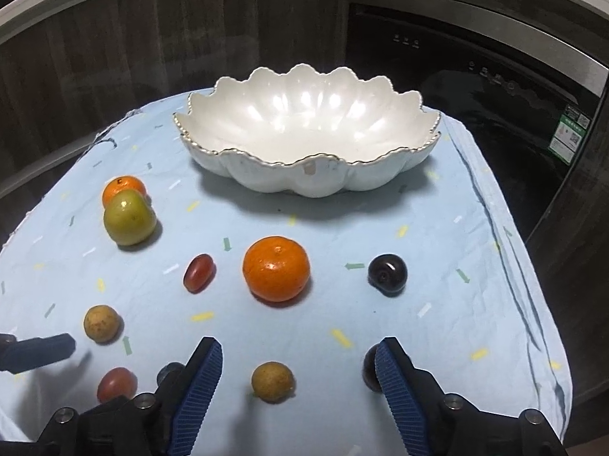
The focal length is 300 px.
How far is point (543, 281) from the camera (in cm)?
39.3
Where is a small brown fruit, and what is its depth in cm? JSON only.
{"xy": [273, 382], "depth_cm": 15.1}
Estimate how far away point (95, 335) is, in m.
0.167
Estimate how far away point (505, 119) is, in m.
0.357
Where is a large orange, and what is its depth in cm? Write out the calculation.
Position in the image: (276, 269)
Endpoints: (242, 269), (310, 269)
Size in the image = 310 - 242 = 68 px
Actual size: about 4.4 cm
Distance from the camera = focal length * actual size / size in the image = 300 * 4.4 / 68 = 19.4 cm
